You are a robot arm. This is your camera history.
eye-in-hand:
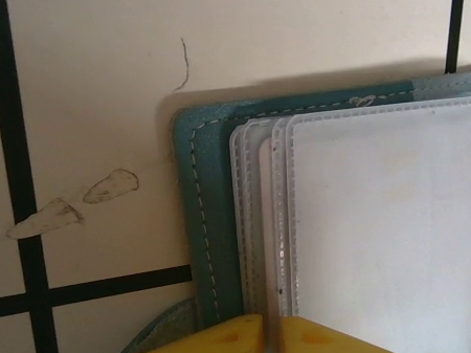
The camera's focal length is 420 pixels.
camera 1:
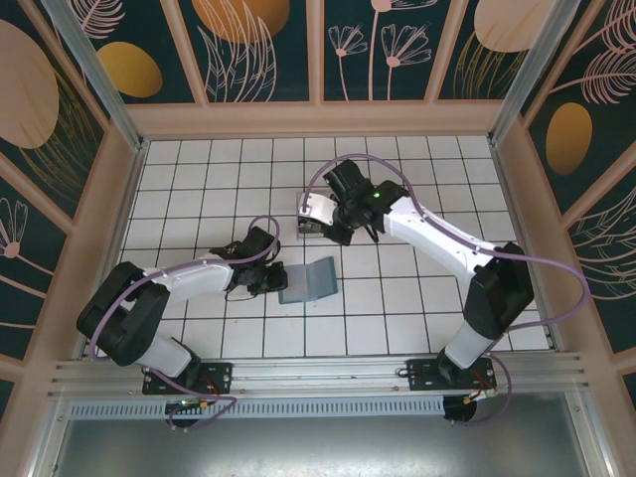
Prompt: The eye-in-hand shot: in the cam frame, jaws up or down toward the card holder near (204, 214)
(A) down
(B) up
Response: (B)

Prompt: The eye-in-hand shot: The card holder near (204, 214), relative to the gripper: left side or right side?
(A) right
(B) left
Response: (B)

